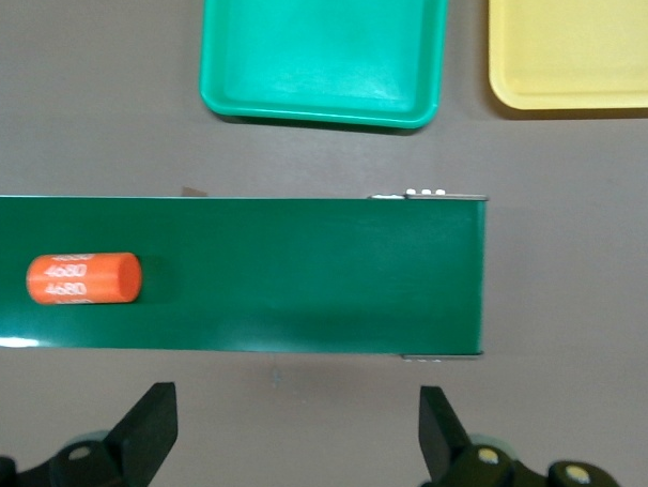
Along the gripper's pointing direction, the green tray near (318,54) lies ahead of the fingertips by 31.9 cm.
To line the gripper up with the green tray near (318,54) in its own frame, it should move 0.2 cm right and 23.5 cm up.
